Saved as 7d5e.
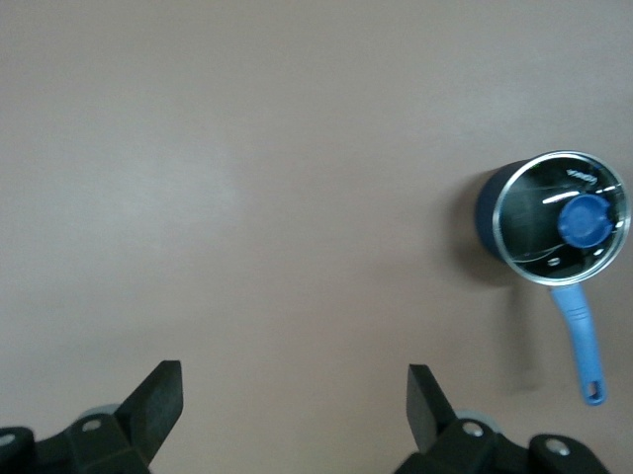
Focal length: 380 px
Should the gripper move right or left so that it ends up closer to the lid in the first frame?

Right

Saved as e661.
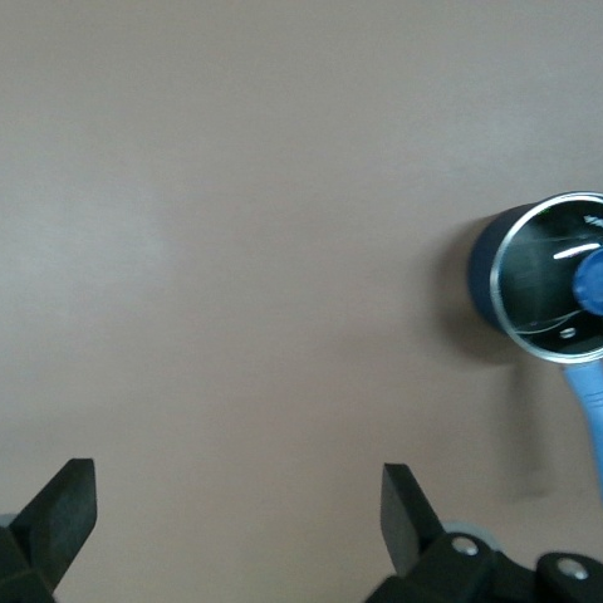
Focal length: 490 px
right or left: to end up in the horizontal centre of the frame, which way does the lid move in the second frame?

Left

